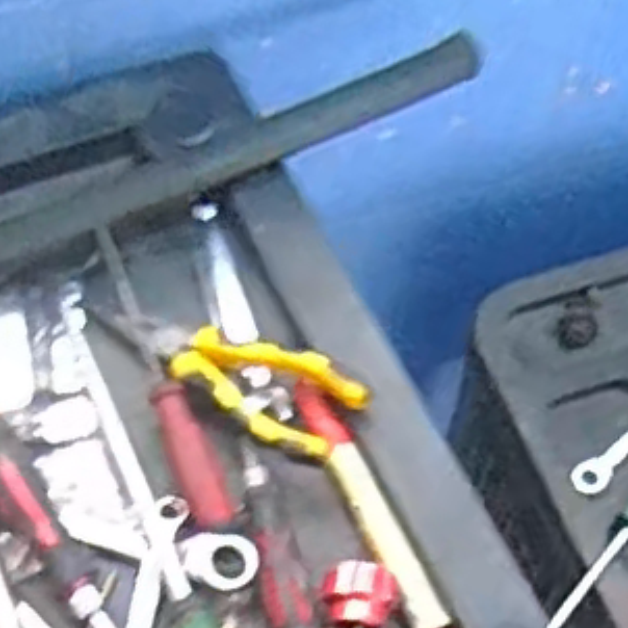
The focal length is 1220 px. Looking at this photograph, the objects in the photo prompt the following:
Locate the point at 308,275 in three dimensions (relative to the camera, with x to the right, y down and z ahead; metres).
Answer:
(-0.003, -0.019, 0.633)

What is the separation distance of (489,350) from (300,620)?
346 mm

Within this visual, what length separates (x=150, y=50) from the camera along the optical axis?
696 millimetres

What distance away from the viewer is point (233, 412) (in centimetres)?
57.6

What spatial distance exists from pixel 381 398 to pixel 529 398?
0.25 meters

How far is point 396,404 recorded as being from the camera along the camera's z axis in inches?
23.04

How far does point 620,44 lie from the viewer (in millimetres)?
858

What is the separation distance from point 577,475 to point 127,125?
0.36 metres

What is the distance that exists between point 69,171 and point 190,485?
19.7cm

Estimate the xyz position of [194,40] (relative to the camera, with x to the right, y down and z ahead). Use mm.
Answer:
(-66, -151, 700)

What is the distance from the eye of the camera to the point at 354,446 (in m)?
0.57

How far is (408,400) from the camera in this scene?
1.928 feet

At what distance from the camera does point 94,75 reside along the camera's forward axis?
0.69 meters

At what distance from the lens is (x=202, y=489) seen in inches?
22.48

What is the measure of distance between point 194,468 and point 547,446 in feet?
1.00

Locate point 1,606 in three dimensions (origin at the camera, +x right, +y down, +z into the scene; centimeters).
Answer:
(-13.4, 12.5, 51.3)

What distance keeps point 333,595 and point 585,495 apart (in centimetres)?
30.4

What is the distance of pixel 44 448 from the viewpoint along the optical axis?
58.4cm
